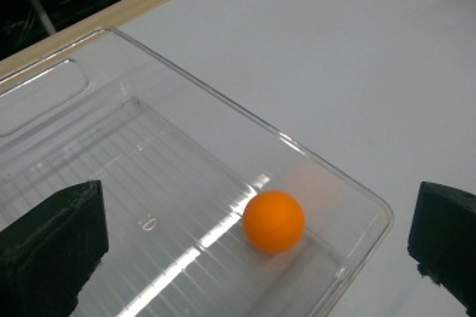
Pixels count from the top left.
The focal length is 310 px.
Prompt: Ignoring left and right, is the ball up or down from the box located at x=330, y=172 in the picture?
Response: Down

Prompt: Looking at this image, is the ball narrow enough for a gripper whose fingers open to 2 cm?
Response: Nope

Prompt: Right or left: which way would the box located at x=330, y=172 need to move to be horizontally centred in the frame?
Response: Left

